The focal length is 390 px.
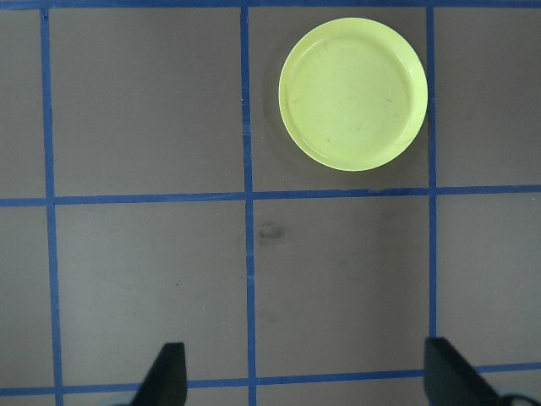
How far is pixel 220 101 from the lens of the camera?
0.488m

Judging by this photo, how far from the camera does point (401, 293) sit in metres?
0.513

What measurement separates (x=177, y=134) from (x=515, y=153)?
0.439 metres

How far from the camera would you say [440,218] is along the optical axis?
1.677 ft

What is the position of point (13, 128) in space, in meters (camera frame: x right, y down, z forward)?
(-0.318, -0.090, 0.477)

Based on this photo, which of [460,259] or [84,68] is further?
[460,259]

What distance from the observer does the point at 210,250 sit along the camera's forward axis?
0.497m

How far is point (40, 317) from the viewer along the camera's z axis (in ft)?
1.608

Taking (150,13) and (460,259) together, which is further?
(460,259)

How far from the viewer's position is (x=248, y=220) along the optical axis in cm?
49.8

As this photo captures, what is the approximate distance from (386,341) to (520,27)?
445mm

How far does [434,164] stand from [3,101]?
1.784 ft

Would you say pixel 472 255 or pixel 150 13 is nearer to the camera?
pixel 150 13

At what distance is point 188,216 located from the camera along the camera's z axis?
0.493 metres

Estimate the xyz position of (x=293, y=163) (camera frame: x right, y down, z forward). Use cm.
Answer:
(2.5, -4.9, 49.7)

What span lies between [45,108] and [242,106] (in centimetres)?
24.1

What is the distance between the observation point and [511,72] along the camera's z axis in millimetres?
507

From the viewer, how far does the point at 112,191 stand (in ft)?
1.597

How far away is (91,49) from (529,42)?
55.7 centimetres

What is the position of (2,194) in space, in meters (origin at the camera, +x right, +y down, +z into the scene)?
(-0.334, -0.009, 0.480)

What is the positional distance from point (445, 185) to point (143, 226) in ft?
1.287
